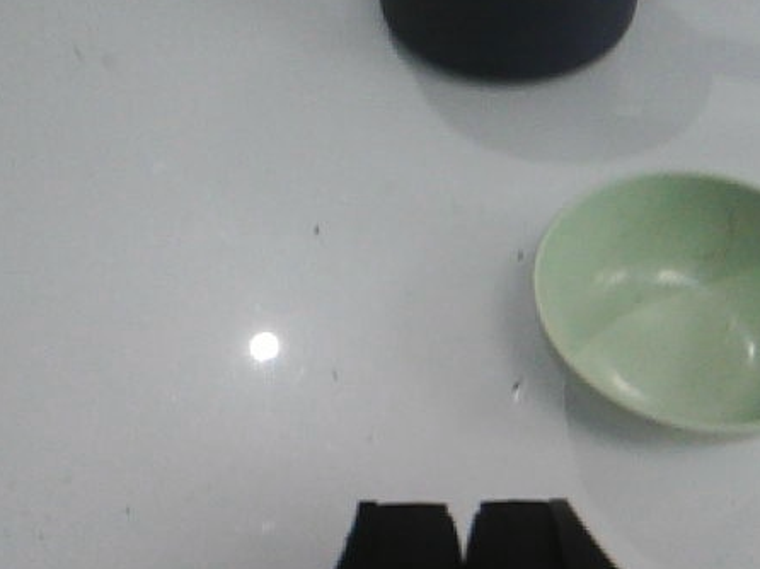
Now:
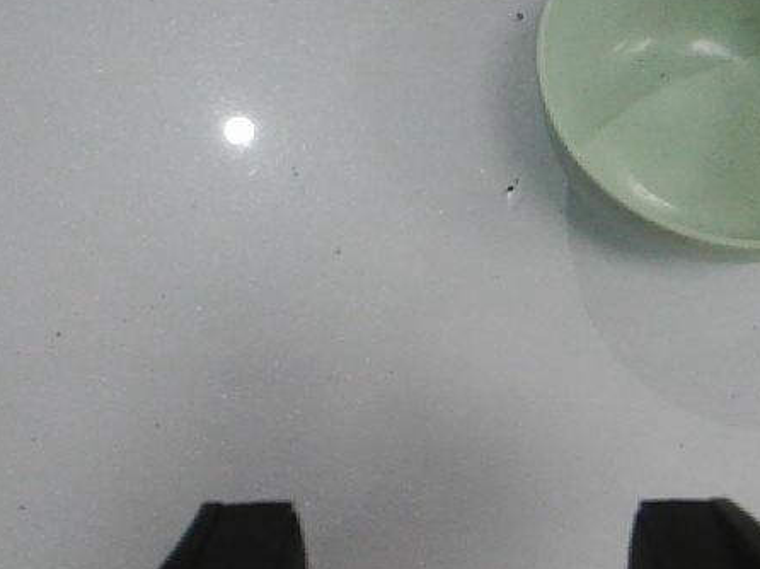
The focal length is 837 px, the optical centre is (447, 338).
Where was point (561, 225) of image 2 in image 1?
[560, 417]
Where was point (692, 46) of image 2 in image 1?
[660, 276]
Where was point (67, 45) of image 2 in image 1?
[153, 279]
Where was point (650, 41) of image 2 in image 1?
[626, 272]
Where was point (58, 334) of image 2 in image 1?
[127, 512]
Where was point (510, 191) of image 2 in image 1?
[516, 389]
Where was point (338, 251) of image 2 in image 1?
[370, 439]
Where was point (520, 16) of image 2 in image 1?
[521, 255]
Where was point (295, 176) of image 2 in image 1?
[335, 379]
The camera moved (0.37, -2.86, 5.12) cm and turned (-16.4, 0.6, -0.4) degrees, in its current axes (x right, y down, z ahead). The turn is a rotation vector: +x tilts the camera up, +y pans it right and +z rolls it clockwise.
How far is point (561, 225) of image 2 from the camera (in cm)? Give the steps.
Same point in image 1: (560, 417)
Lens distortion: small
Without the rotation = (560, 417) rotated by (16.4, -0.6, 0.4) degrees = (553, 176)
Parallax in y = 176 − 225 = -49 px
Pixels from centre = 176 − 338 = -162 px
Depth = (focal length × move down − pixels from centre × move ahead) / parallax = (837 × (-2.86) − (-162) × 5.12) / (-49) = (-2393.82 − (-829.44)) / (-49) = -1564.38 / (-49) = 31.9 cm
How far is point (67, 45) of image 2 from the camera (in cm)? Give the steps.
Same point in image 1: (153, 279)
Lens distortion: small
Without the rotation = (153, 279) rotated by (16.4, -0.6, 0.4) degrees = (125, 23)
Parallax in x = 125 − 67 = 58 px
Pixels from centre = 125 − 447 = -322 px
Depth = (focal length × move right − pixels from centre × move ahead) / parallax = (837 × 0.37 − (-322) × 5.12) / 58 = (309.69 − (-1648.64)) / 58 = 1958.33 / 58 = 33.8 cm
